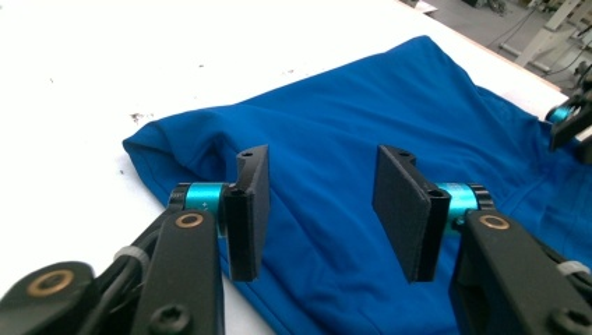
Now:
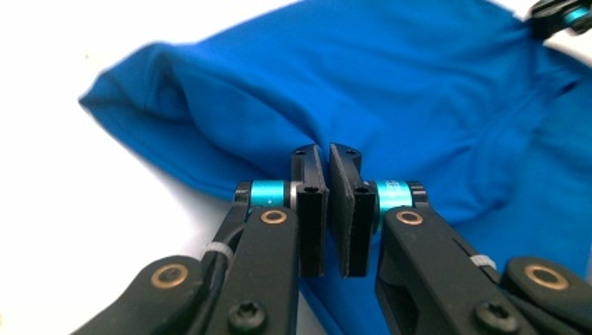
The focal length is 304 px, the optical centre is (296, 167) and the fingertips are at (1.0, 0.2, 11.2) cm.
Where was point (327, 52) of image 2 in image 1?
[343, 118]
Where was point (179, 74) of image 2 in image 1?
[224, 145]
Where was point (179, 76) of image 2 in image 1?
[224, 146]
